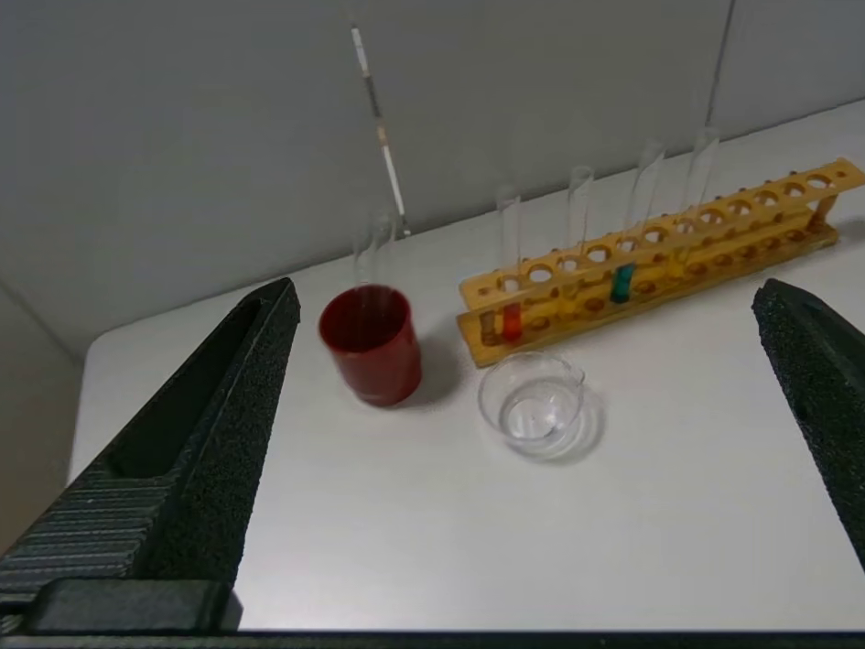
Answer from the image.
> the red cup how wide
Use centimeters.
About 7.1 centimeters.
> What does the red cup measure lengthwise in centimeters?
Roughly 11.0 centimeters.
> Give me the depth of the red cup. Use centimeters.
About 54.6 centimeters from the camera.
